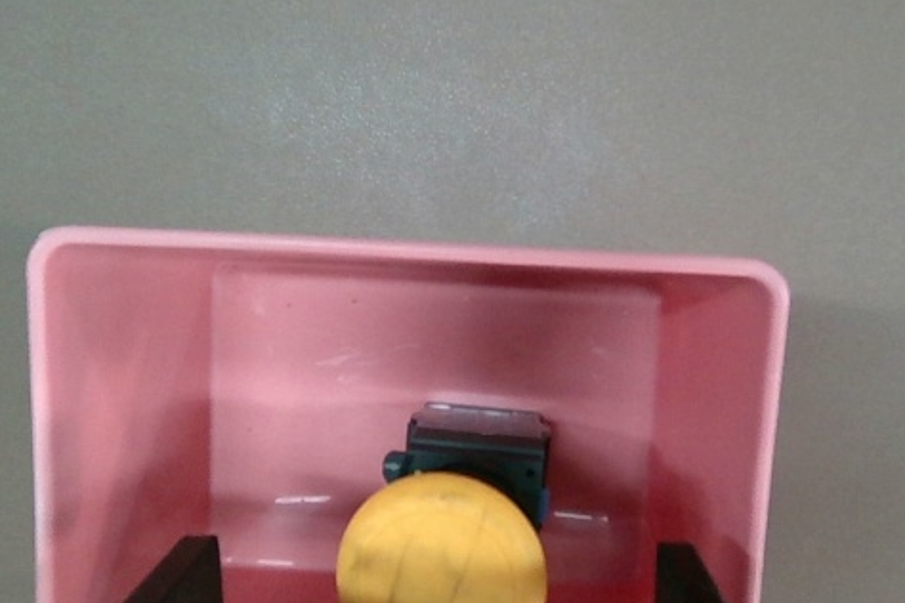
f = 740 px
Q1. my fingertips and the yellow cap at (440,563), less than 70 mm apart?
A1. yes

